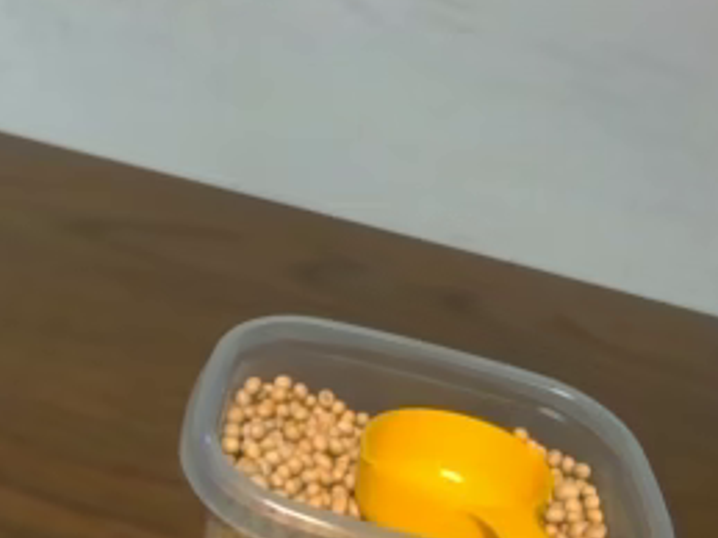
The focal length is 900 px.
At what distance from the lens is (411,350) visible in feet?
1.138

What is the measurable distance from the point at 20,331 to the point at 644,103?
0.412 m

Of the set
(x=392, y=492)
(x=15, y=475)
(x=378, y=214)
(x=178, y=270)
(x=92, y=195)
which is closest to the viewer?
(x=392, y=492)

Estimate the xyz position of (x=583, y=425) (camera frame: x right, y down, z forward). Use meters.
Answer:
(0.085, 0.060, 0.340)

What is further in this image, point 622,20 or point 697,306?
point 697,306

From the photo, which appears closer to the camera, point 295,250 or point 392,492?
point 392,492

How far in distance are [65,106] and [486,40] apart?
274 millimetres

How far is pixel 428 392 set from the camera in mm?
346

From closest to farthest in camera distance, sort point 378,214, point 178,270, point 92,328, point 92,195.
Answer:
point 92,328 → point 178,270 → point 92,195 → point 378,214

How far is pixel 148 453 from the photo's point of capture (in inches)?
14.07

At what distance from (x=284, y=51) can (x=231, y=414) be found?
13.29 inches

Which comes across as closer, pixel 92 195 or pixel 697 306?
pixel 92 195

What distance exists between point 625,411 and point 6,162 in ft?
1.326

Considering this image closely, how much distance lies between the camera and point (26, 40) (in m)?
0.573

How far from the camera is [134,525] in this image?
32.2 cm

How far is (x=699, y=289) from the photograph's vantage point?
2.164 feet

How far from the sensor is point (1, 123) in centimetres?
59.7

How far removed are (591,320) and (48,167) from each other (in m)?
0.366

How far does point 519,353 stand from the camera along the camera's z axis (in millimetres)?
526

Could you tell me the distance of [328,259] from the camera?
0.567 m

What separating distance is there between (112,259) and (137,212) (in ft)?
0.208

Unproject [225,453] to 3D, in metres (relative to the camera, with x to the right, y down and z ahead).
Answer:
(-0.042, 0.059, 0.281)

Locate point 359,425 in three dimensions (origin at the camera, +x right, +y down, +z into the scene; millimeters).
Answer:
(0, 58, 327)
